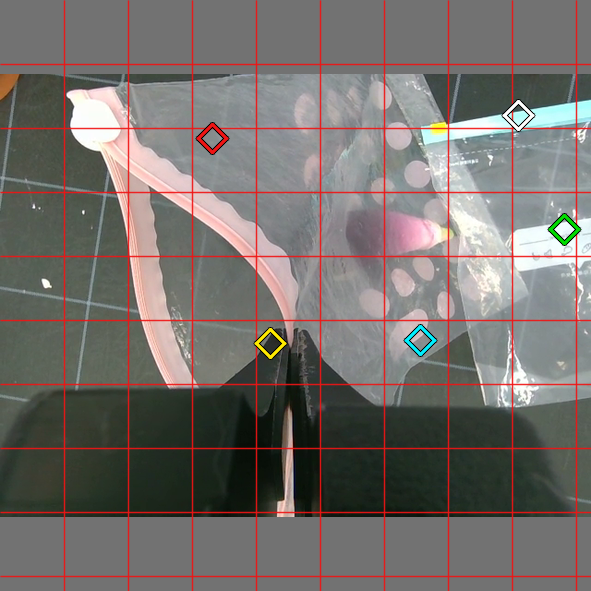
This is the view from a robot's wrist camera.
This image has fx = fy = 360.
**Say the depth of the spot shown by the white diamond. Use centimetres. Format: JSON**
{"value_cm": 33.4}

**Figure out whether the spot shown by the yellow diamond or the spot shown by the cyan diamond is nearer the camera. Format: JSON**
{"value": "spot shown by the yellow diamond"}

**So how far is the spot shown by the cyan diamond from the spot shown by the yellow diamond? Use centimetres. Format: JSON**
{"value_cm": 25.8}

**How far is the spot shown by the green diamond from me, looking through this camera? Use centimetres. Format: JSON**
{"value_cm": 33.7}

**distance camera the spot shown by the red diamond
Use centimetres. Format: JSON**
{"value_cm": 33.2}

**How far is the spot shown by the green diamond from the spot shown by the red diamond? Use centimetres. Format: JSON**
{"value_cm": 34.1}

